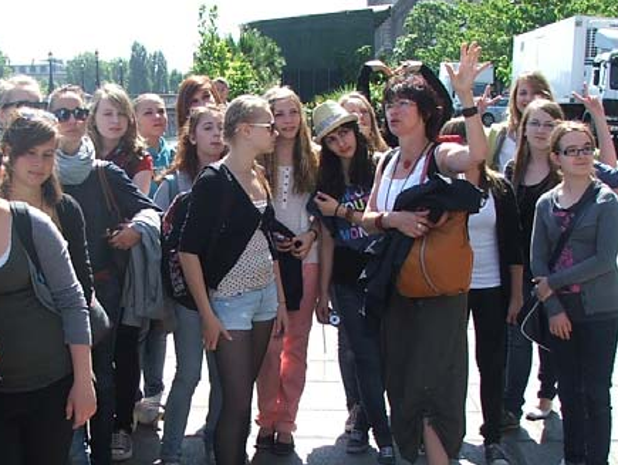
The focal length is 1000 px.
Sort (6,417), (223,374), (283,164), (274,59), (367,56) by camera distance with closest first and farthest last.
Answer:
(6,417) → (223,374) → (283,164) → (274,59) → (367,56)

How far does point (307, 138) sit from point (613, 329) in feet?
5.35

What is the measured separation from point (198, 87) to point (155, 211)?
1318mm

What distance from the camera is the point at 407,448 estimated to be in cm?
425

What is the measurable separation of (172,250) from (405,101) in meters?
1.19

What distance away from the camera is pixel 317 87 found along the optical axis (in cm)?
4915

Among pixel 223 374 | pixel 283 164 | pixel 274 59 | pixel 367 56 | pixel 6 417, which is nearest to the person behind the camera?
pixel 6 417

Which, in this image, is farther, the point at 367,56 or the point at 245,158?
the point at 367,56

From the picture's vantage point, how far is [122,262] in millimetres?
4501

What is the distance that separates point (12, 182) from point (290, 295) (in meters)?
1.67

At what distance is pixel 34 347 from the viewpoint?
123 inches

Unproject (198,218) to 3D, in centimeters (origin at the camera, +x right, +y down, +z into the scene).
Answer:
(-46, -6, 408)

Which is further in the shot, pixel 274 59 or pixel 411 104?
pixel 274 59

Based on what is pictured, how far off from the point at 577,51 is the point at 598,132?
2555cm

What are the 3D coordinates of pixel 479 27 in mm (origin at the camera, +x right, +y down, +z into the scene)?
(7931, -9554, 47295)

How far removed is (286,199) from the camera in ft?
15.8

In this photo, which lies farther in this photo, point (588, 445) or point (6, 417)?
point (588, 445)

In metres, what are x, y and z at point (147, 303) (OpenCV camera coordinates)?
(-0.73, 0.32, 4.50)

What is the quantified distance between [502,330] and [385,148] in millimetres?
1198

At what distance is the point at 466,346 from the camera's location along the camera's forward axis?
4.22 meters

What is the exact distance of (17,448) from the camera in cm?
320

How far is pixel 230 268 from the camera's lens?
415 cm

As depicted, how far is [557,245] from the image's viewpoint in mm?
4567
